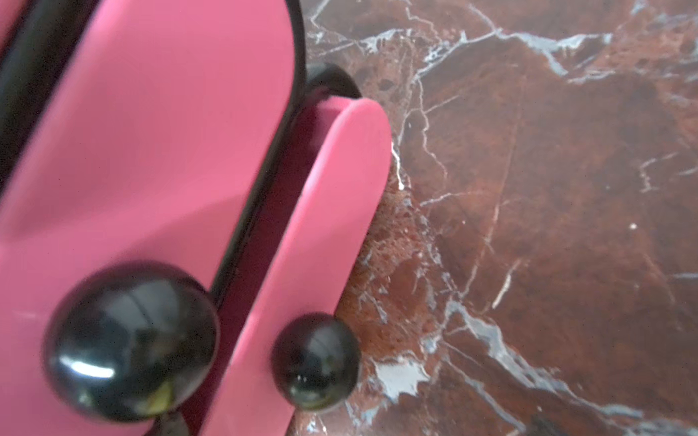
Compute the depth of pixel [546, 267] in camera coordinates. 12.6cm
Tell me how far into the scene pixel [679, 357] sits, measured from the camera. 10.3cm
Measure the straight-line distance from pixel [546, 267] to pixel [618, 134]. 5.6cm
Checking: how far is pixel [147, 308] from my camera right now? 6.3cm
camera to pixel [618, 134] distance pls 12.9cm
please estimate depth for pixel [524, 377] 11.7cm
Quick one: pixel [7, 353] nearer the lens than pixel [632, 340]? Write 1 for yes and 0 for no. 1
